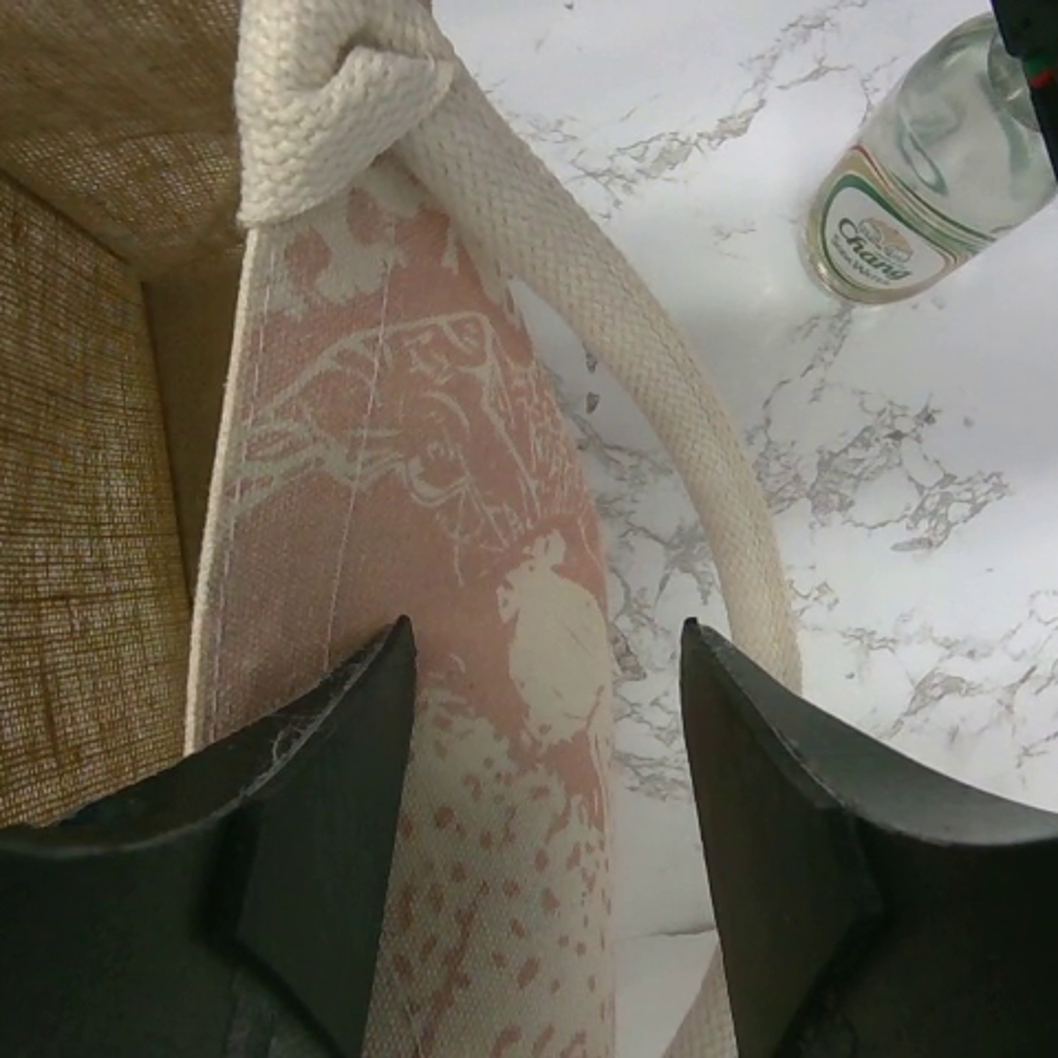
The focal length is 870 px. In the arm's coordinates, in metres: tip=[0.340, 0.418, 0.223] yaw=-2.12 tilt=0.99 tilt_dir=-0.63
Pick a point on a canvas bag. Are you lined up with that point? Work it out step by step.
Canvas bag: at (347, 241)
Going straight down, the gripper lands at: (533, 649)
Error right in the picture ≈ -0.031 m
Error up in the picture ≈ 0.057 m
Picture right, in the arm's axes = (cos(yaw), sin(yaw)) = (cos(-2.12), sin(-2.12)) = (-0.522, -0.853)
Picture up, in the arm's axes = (-sin(yaw), cos(yaw)) = (0.853, -0.522)
Move = error right × picture right + error up × picture up = -0.031 × (-0.522, -0.853) + 0.057 × (0.853, -0.522) = (0.065, -0.003) m
New position = tip + move = (0.340, 0.418) + (0.065, -0.003) = (0.405, 0.415) m
Length of the move = √(0.065² + (-0.003)²) = 0.065 m
Lined up (within 0.02 m)? 0.065 ≥ 0.02, so no
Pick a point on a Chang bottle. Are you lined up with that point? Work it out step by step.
Chang bottle: at (944, 170)
Going straight down, the gripper lands at: (533, 649)
Error right in the picture ≈ 0.139 m
Error up in the picture ≈ 0.150 m
Picture right, in the arm's axes = (cos(yaw), sin(yaw)) = (cos(-2.12), sin(-2.12)) = (-0.522, -0.853)
Picture up, in the arm's axes = (-sin(yaw), cos(yaw)) = (0.853, -0.522)
Move = error right × picture right + error up × picture up = 0.139 × (-0.522, -0.853) + 0.150 × (0.853, -0.522) = (0.055, -0.197) m
New position = tip + move = (0.340, 0.418) + (0.055, -0.197) = (0.395, 0.221) m
Length of the move = √(0.055² + (-0.197)²) = 0.205 m
Lined up (within 0.02 m)? 0.205 ≥ 0.02, so no
